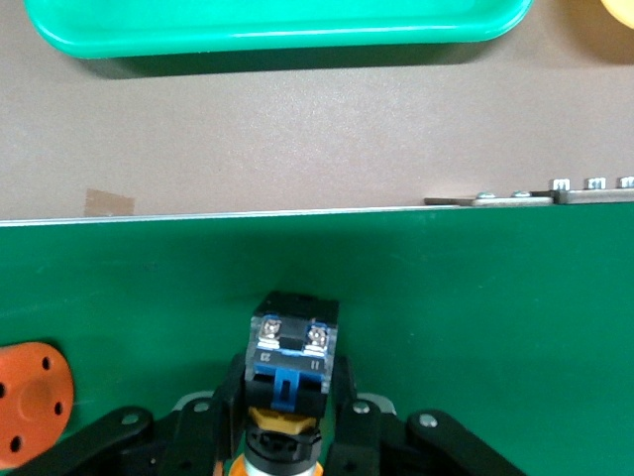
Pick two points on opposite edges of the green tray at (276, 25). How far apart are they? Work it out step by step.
Real size ≈ 23.3 cm
Edge pixels: (36, 29), (509, 29)
Size in the image = 509 − 36 = 473 px
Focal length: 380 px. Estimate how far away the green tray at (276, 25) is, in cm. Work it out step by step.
Depth = focal length × real size ÷ size in the image = 380 × 23.3 ÷ 473 = 18.7 cm
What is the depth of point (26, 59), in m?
0.216
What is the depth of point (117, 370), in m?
0.164
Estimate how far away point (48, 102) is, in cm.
21.9
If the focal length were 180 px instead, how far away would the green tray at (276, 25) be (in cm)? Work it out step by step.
Depth = focal length × real size ÷ size in the image = 180 × 23.3 ÷ 473 = 8.9 cm
